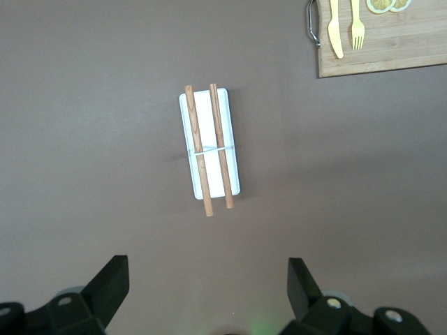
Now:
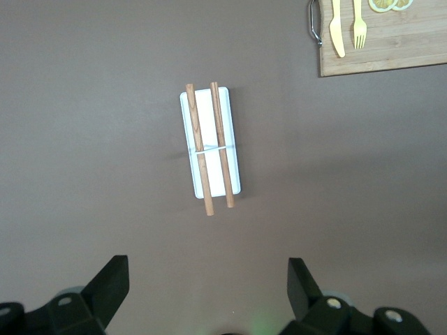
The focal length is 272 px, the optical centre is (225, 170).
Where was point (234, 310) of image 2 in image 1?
[234, 311]
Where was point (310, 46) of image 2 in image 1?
[308, 47]
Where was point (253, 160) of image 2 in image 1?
[252, 161]
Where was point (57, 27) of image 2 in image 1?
[57, 29]
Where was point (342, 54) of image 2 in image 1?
[340, 55]
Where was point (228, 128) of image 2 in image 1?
[227, 129]
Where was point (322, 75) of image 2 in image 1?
[320, 76]
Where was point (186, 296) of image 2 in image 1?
[186, 297]
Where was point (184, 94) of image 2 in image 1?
[183, 96]
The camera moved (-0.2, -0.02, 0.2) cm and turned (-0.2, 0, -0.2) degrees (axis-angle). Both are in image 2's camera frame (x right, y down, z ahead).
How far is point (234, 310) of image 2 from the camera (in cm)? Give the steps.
In image 1: (234, 311)
Lens distortion: small
Corrected for the turn = (234, 311) rotated by (0.2, 0, 0.2) degrees = (233, 310)
Shift in x = 233 - 234 = -1 px, too small to triangulate
Depth ~ 68.8 cm
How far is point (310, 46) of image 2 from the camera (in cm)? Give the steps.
In image 1: (308, 47)
Lens distortion: small
Corrected for the turn = (308, 47) rotated by (0.2, 0, 0.2) degrees = (309, 46)
Shift in x = 309 - 310 = -1 px, too small to triangulate
Depth ~ 57.5 cm
